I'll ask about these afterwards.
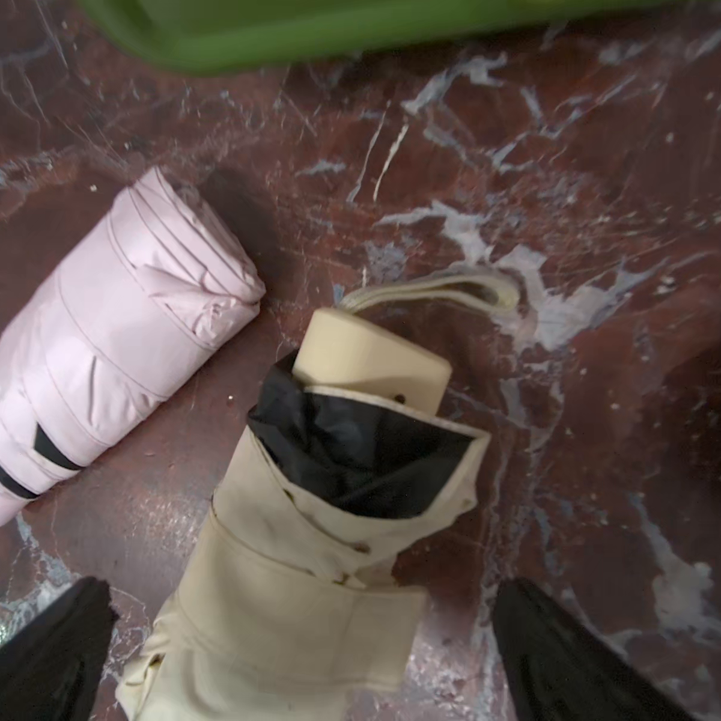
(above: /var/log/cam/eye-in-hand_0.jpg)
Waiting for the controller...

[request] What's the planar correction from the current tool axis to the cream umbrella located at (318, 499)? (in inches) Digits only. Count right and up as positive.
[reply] (+0.1, +0.5)
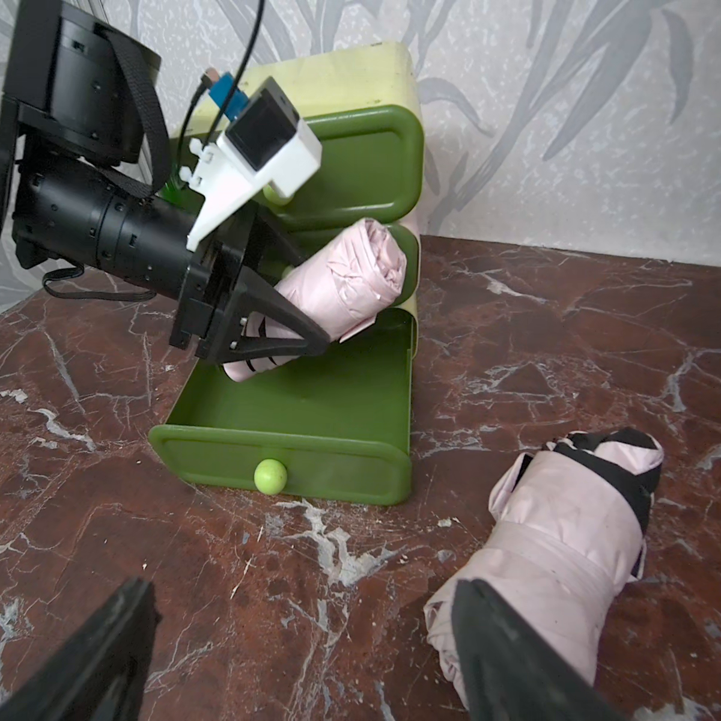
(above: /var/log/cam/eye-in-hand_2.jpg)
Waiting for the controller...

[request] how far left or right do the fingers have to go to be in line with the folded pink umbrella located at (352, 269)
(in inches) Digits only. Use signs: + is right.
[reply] +1.2
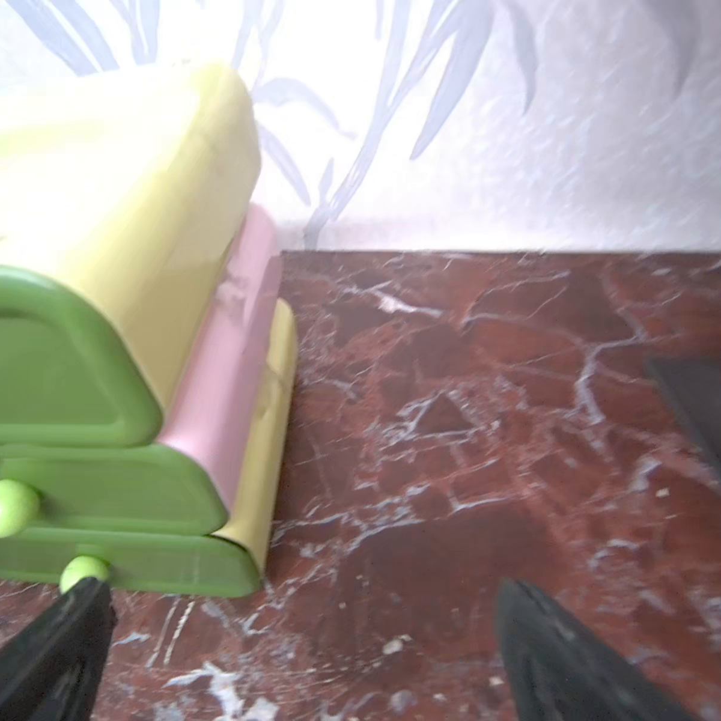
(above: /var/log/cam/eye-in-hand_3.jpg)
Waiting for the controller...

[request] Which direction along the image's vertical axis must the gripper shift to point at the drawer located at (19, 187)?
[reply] up
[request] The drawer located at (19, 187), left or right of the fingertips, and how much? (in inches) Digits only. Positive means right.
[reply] -4.4
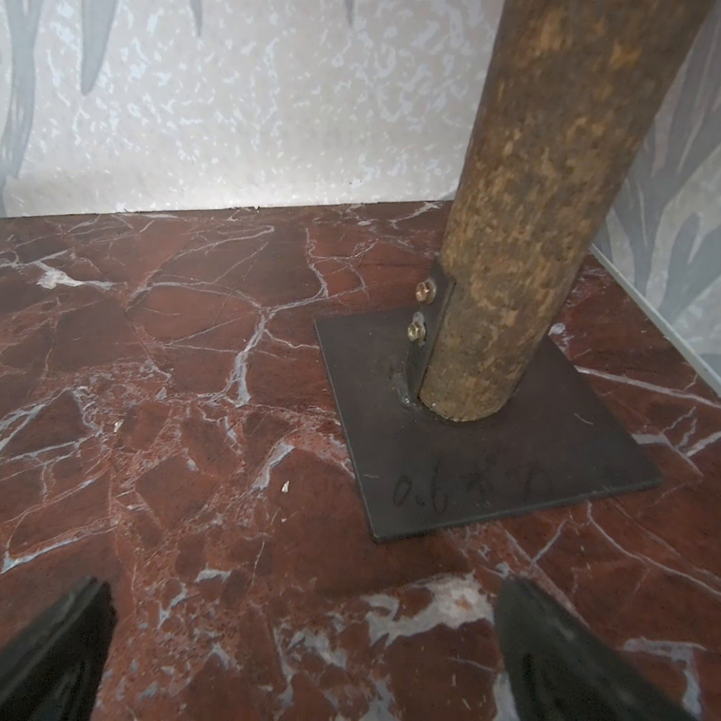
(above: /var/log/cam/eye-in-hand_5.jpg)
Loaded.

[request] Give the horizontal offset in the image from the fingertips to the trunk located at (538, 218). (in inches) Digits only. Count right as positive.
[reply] +3.1
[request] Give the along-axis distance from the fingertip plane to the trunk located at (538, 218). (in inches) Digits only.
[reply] 3.2
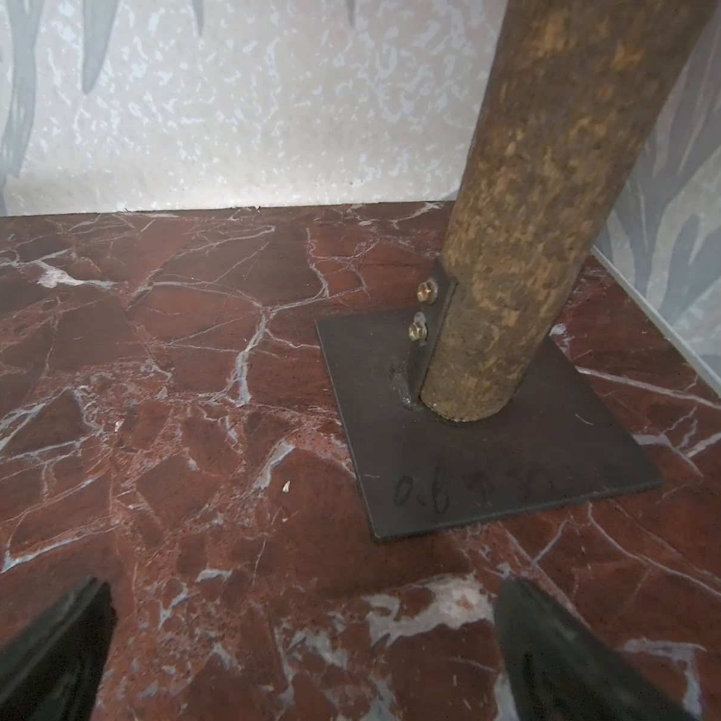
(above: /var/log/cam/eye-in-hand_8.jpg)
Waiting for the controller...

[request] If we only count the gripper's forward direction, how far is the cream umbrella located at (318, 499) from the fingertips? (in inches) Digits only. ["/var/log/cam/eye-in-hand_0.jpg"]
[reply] 0.6
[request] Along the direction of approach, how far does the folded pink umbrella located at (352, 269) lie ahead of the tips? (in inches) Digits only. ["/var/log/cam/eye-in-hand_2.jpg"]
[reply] 7.6
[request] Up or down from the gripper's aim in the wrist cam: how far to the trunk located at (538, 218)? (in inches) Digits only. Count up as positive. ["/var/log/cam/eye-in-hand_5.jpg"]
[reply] +2.7
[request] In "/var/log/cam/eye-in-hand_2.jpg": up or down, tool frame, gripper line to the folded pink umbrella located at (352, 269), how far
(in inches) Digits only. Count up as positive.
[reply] +0.9
